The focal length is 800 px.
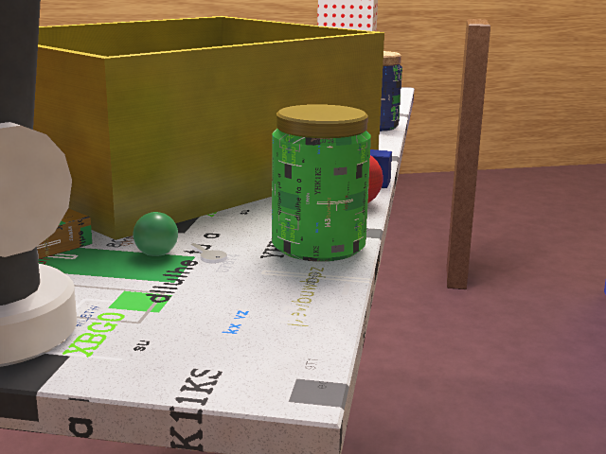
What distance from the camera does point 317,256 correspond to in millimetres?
708

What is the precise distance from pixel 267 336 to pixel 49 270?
0.558 ft

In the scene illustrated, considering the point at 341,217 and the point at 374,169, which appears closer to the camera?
the point at 341,217

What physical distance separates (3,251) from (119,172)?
244 mm

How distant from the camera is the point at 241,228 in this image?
79.7 cm

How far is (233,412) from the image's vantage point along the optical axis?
1.573 feet

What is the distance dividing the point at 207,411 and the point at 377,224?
0.378 metres

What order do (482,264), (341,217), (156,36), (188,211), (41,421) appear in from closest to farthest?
(41,421) < (341,217) < (188,211) < (156,36) < (482,264)

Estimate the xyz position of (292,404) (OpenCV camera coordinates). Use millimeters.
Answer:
(-7, 109, 490)

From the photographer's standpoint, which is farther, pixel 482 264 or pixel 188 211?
pixel 482 264

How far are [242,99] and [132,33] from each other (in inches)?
11.89

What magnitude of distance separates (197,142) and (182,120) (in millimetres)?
31

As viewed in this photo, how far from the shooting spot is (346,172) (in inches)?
27.10

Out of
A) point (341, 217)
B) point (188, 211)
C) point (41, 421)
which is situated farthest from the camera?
point (188, 211)

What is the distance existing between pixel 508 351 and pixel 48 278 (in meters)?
1.818

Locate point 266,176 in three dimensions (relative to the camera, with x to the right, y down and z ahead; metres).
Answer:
(-0.040, -0.056, 0.889)

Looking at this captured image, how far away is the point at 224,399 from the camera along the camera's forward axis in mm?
493

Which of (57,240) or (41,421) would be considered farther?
(57,240)

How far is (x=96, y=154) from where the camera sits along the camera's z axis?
74.9 cm

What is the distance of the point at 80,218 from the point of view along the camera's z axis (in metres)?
0.732

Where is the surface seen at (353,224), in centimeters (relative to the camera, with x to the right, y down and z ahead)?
(4.5, -0.2, 71.0)

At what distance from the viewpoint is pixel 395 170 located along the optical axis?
102.3 centimetres

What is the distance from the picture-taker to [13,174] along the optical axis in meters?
0.503
